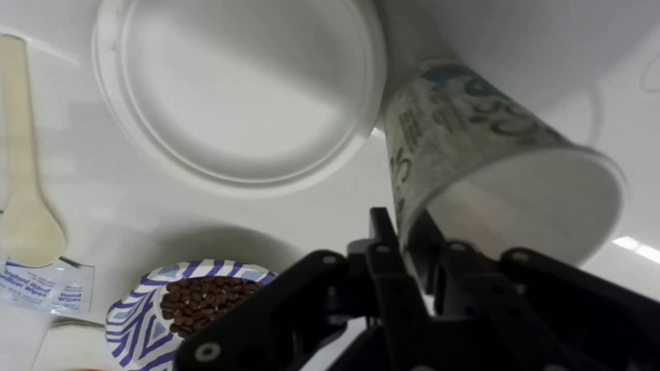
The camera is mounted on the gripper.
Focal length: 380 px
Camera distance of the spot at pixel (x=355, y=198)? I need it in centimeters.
26.8

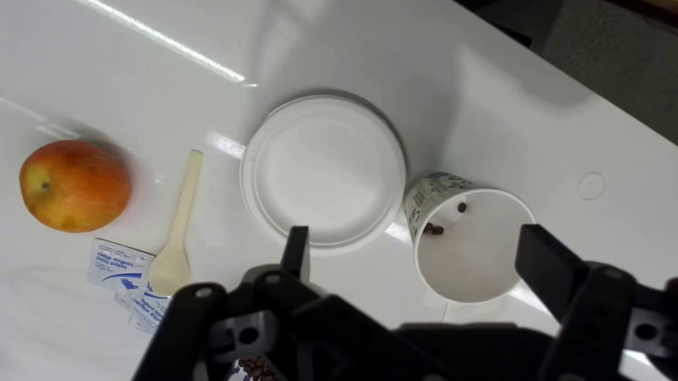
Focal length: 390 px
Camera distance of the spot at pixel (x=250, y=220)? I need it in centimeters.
37.1

